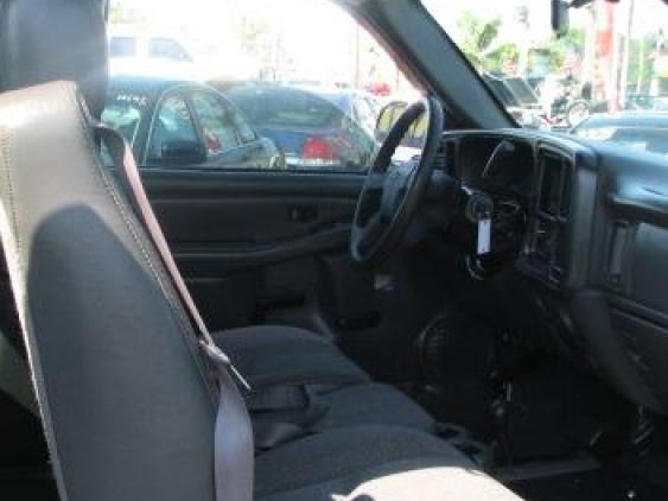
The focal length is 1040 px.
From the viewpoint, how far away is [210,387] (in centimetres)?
143

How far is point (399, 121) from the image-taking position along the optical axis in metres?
2.90

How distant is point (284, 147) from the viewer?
11.2 feet

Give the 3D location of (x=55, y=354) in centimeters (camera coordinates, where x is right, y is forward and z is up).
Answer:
(-37, 135, -14)

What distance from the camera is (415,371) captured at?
3280 millimetres

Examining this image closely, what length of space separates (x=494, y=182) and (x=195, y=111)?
103 cm

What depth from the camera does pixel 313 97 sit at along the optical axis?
3.54m

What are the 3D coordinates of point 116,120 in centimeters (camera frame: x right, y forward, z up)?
(-68, 320, 40)

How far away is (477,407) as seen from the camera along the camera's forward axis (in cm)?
312

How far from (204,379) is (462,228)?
1.53 m

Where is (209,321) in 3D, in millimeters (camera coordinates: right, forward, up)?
(-386, 3201, -219)

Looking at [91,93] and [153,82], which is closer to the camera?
[91,93]

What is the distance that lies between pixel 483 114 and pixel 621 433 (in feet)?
3.57

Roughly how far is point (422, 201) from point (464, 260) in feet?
0.79

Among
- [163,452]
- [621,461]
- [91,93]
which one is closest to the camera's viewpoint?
[163,452]

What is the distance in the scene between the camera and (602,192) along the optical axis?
91.0 inches

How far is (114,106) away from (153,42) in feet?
3.38

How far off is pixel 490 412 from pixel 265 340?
731 millimetres

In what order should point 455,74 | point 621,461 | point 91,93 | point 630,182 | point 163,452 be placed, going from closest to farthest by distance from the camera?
point 163,452 < point 91,93 < point 630,182 < point 621,461 < point 455,74

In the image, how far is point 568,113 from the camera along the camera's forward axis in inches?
126

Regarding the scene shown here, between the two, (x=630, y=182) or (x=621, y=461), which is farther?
(x=621, y=461)

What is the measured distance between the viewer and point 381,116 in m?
3.44
